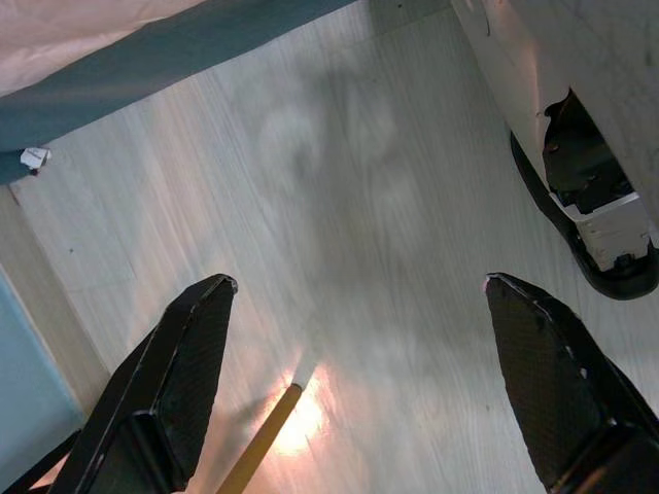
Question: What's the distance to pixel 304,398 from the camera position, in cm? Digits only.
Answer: 58.8

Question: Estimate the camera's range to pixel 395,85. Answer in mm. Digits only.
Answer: 424

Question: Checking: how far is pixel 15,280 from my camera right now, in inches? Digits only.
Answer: 25.4

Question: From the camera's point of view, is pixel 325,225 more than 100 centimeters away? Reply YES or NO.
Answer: NO

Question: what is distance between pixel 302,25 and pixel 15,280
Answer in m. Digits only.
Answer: 0.579

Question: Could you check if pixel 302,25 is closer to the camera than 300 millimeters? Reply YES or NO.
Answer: NO

